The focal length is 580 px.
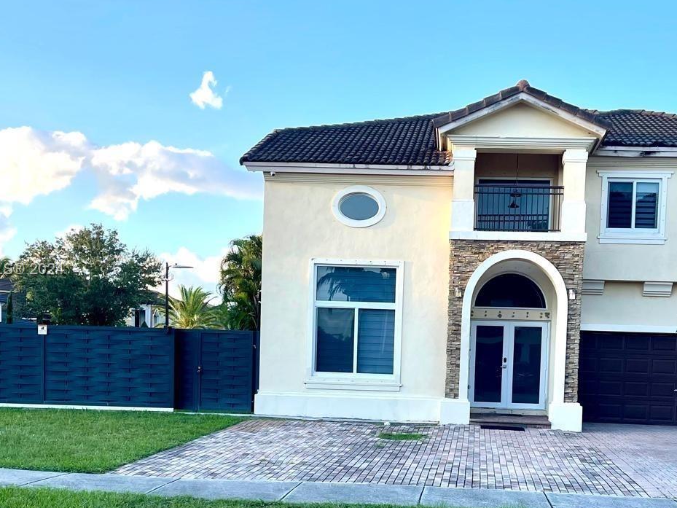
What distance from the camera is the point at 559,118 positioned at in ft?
40.0

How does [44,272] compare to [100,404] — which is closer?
[100,404]

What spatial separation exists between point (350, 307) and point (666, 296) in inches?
292

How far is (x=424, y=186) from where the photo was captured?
43.7ft

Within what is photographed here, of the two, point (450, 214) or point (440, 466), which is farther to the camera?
point (450, 214)

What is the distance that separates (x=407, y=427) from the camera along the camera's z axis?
12.3m

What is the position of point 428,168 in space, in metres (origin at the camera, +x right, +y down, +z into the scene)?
(2.04, -1.91, 13.02)

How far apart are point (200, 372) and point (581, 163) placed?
9989mm

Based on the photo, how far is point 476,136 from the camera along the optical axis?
12.5 meters

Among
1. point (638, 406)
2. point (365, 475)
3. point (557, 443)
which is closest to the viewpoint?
point (365, 475)

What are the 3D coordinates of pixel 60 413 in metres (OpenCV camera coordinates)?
(-6.01, 3.51, 13.63)

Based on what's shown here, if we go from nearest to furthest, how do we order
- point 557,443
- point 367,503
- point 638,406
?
point 367,503, point 557,443, point 638,406

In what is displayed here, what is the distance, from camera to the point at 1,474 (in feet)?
26.7

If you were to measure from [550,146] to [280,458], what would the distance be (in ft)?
27.6

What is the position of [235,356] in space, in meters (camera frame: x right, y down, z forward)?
(-2.39, 2.44, 14.24)

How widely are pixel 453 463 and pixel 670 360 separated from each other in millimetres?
7295

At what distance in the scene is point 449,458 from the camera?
921 centimetres

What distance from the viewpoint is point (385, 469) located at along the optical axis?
8.51m

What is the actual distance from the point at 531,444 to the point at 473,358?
11.0 ft

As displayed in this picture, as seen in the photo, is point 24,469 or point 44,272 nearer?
point 24,469

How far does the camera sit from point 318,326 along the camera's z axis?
13.8 metres

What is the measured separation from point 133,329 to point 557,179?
10.5 meters

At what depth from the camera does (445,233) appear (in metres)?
13.3
